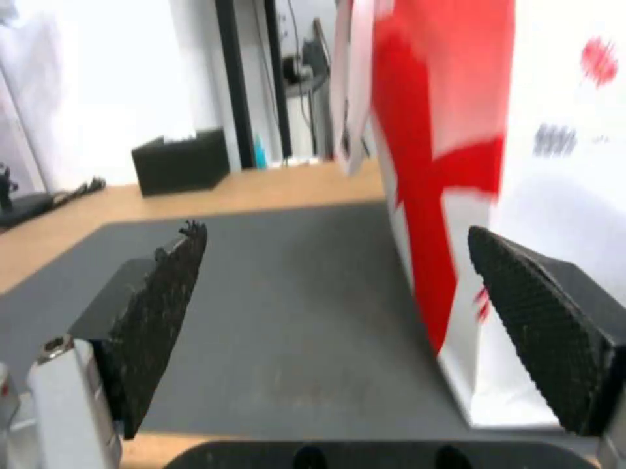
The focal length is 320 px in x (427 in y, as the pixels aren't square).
The picture puts the bag at a depth of 186 mm.
Measured end to end, the black tissue box is approximately 225 mm.
Measured in 3D, the distance from the bag at (494, 96) to the black tissue box at (194, 163) is 708 mm.
